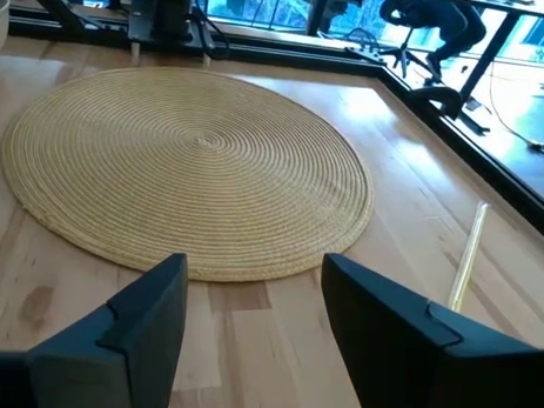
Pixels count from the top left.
How far sideways must you move the gripper to be aligned with the thin yellow stick at pixel (471,248)?
a) right 8 inches b) left 8 inches
a
How far forward along the approach axis does the round woven placemat at pixel (166,160) sit relative to the gripper's fingertips?
a) 16 inches b) 46 inches c) 27 inches d) 10 inches
d
Does the end effector have to travel left to line up with the round woven placemat at pixel (166,160)?
a) Yes b) No
a
How far must the jaws travel forward to reach the level of the thin yellow stick at pixel (471,248)?
a) 3 inches b) 8 inches c) 2 inches d) 5 inches
b
